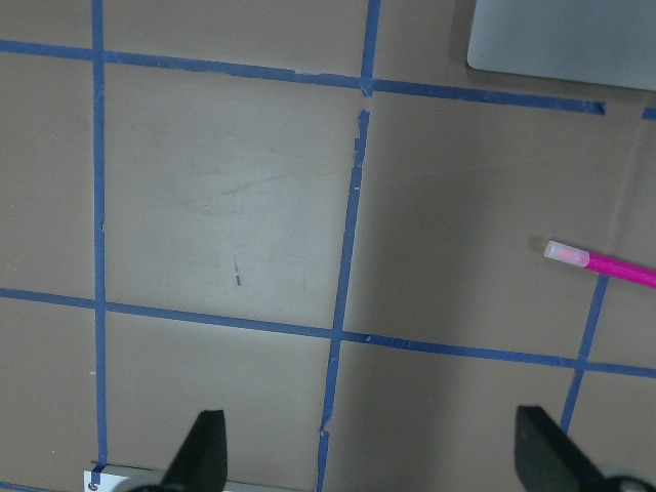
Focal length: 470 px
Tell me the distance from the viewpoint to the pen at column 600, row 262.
about 42.6cm
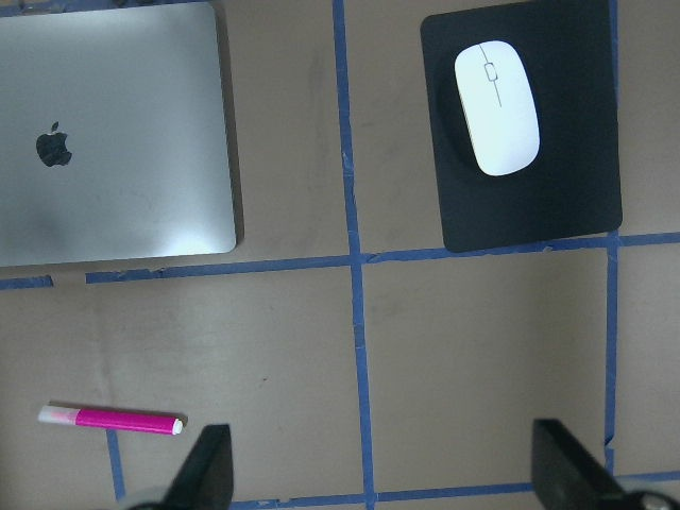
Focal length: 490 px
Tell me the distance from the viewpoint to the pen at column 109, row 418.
about 46.6cm
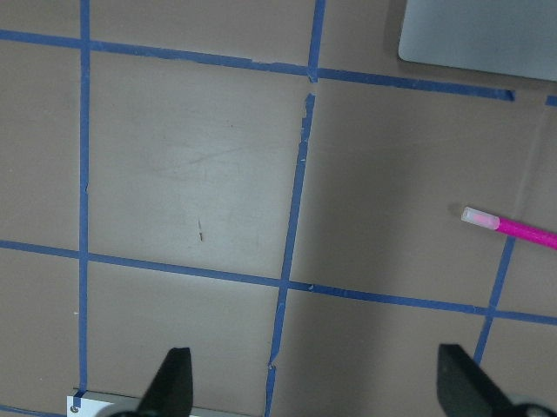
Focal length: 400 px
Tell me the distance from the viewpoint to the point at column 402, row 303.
about 47.0cm
